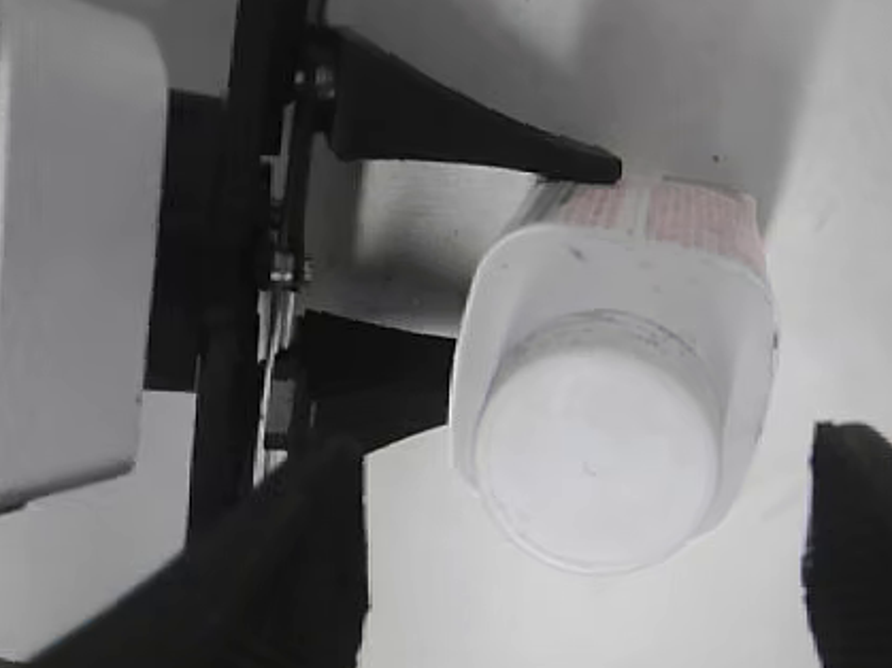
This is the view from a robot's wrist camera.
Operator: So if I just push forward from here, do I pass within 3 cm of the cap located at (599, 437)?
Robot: Yes
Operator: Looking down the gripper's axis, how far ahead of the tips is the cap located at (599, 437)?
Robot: The cap located at (599, 437) is 0.037 m ahead.
